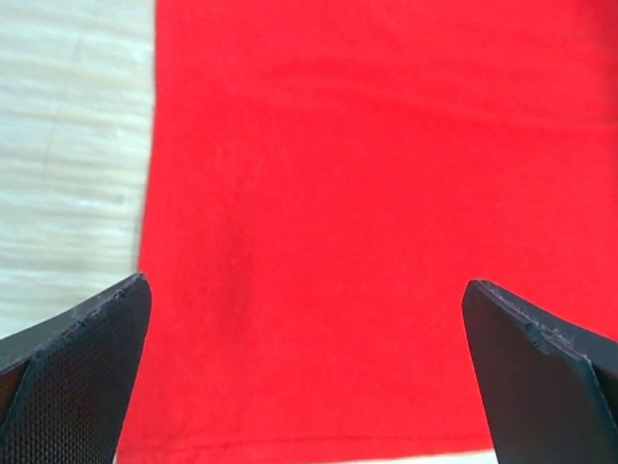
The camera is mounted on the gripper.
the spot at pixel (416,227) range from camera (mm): 410
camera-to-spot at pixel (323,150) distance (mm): 399
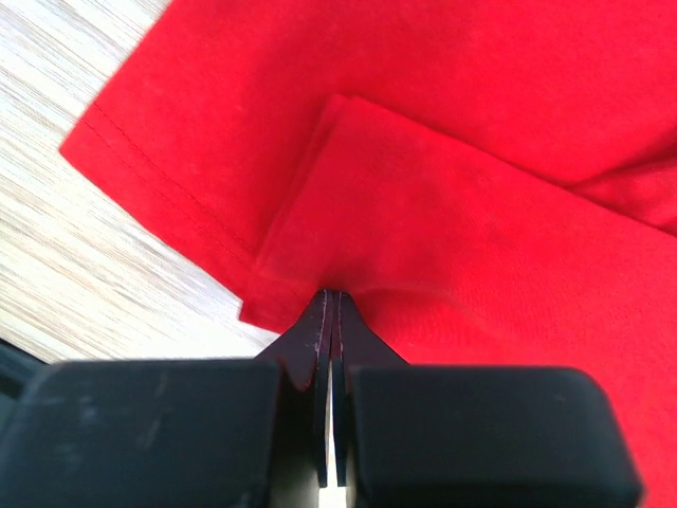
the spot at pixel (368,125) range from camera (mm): 127
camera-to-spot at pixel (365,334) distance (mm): 101
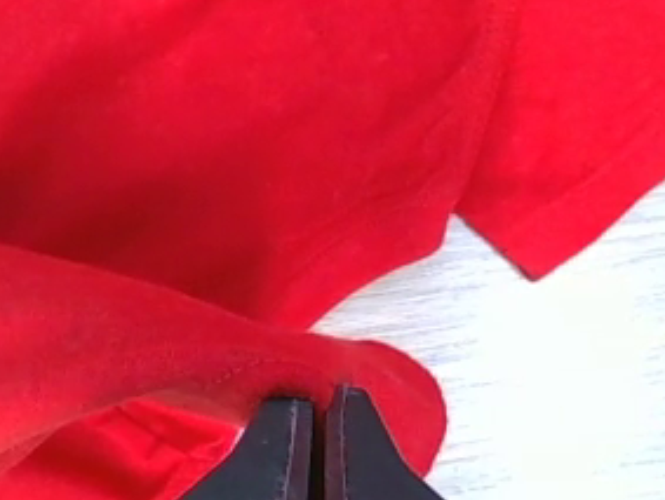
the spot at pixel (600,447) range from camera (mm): 318
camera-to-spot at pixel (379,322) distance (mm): 312
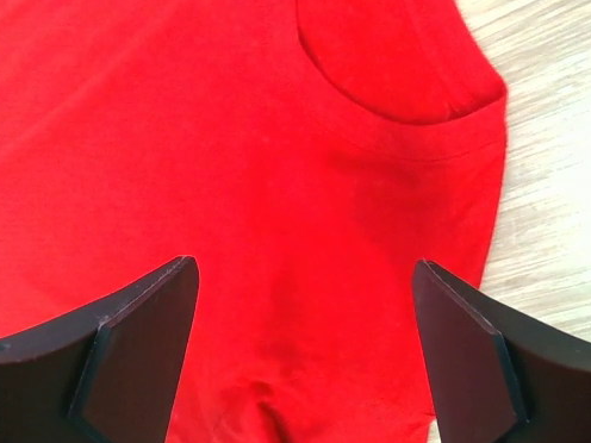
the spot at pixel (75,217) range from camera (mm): 348
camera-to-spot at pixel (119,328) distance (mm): 93
